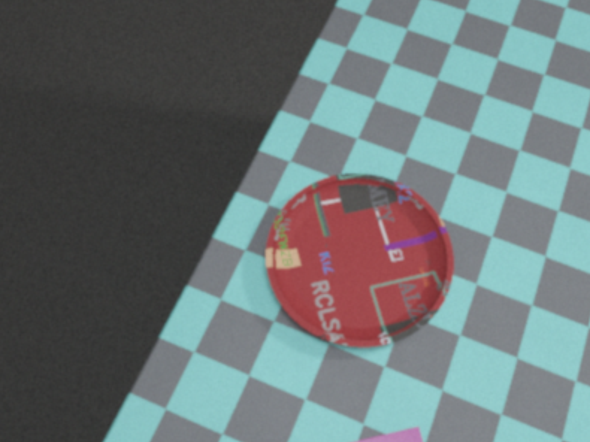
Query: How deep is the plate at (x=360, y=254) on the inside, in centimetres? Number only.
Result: 1.1
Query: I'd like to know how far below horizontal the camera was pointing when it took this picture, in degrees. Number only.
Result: 64
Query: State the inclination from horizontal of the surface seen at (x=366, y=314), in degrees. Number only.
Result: 0
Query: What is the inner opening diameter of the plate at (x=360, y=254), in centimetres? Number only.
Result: 13.6
